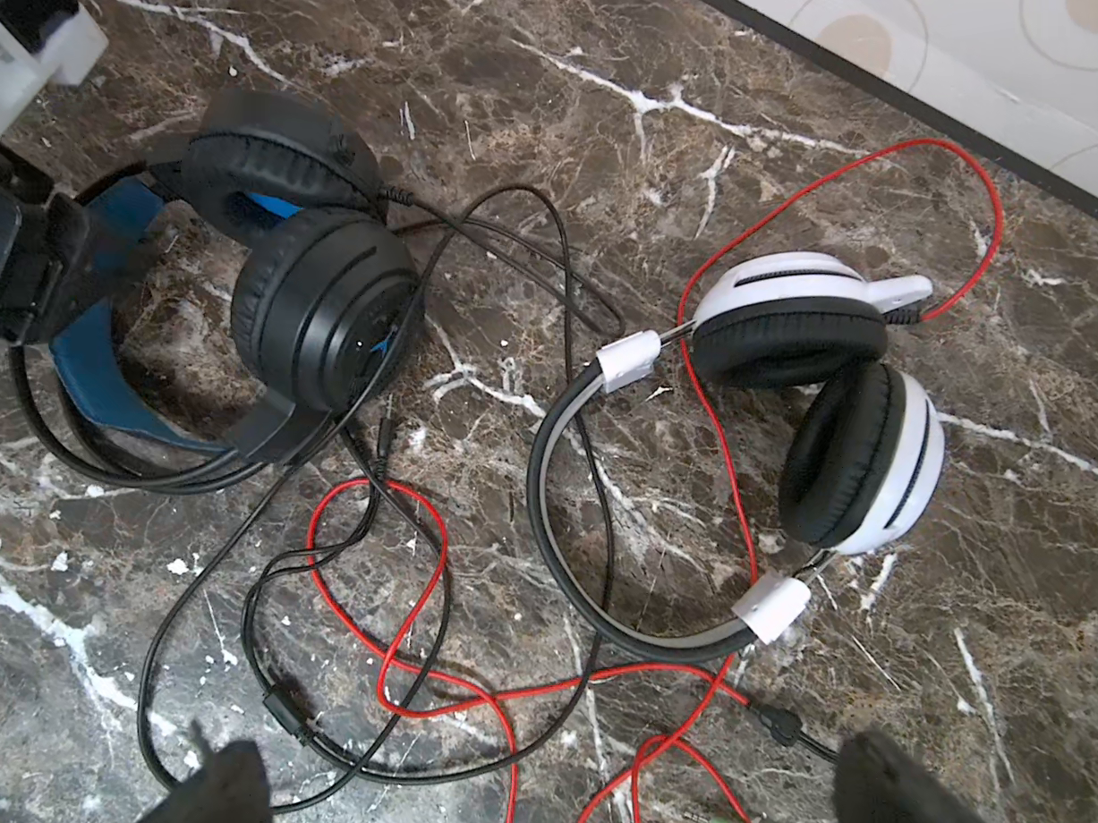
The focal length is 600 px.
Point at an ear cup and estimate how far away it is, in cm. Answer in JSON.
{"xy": [846, 436], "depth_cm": 29.2}
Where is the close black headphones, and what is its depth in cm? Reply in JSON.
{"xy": [792, 317], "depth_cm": 29.6}
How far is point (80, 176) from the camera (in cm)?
37.6
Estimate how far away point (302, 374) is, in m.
0.28
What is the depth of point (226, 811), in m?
0.08
